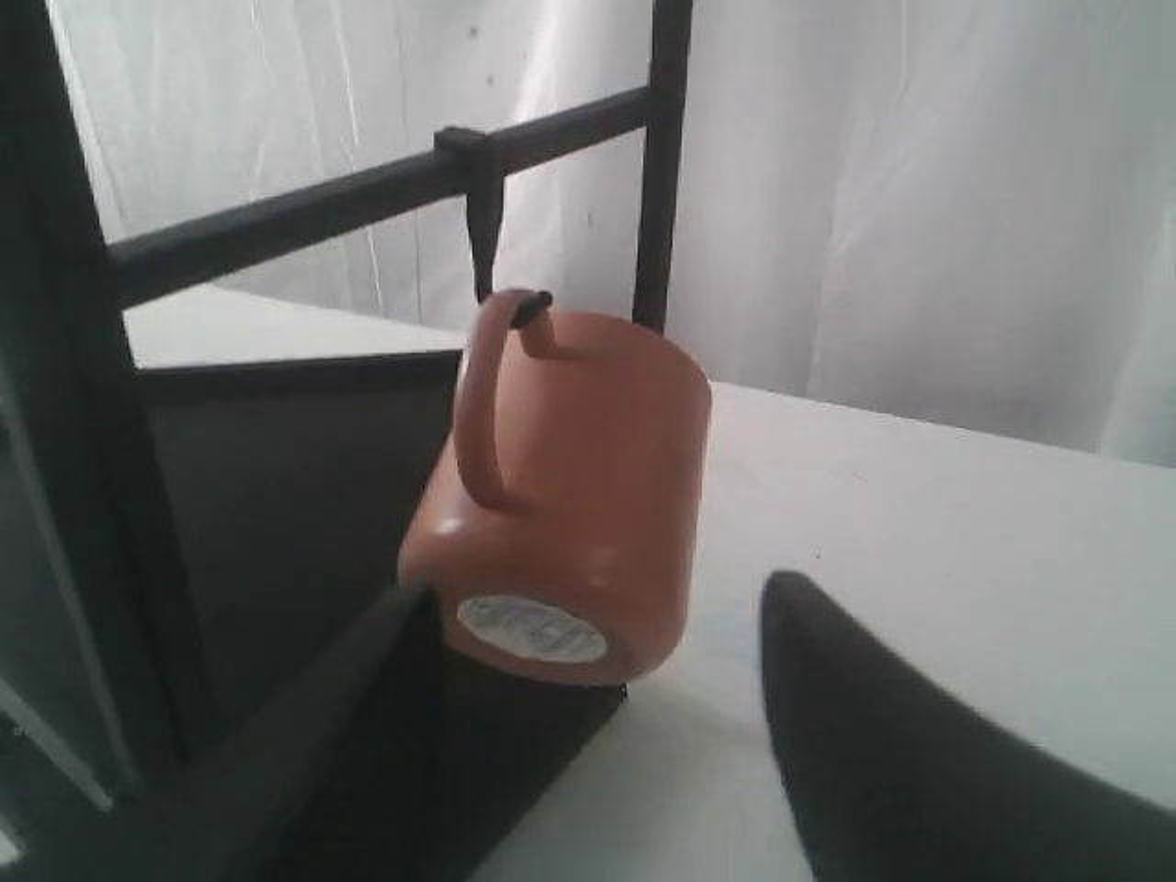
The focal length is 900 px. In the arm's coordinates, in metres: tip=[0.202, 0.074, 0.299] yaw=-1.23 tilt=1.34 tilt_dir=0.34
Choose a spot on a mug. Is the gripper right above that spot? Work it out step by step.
Mug: at (548, 537)
Going straight down, the gripper lands: below the picture
Error right in the picture ≈ -0.006 m
Error up in the picture ≈ 0.107 m
Picture right, in the arm's axes = (cos(yaw), sin(yaw)) = (cos(-1.23), sin(-1.23)) = (0.334, -0.942)
Picture up, in the arm's axes = (-sin(yaw), cos(yaw)) = (0.942, 0.334)
Move = error right × picture right + error up × picture up = -0.006 × (0.334, -0.942) + 0.107 × (0.942, 0.334) = (0.099, 0.041) m
New position = tip + move = (0.202, 0.074) + (0.099, 0.041) = (0.301, 0.115) m
Distance to move = √(0.099² + 0.041²) = 0.107 m
Lined up (within 0.02 m)? 0.107 ≥ 0.02, so no
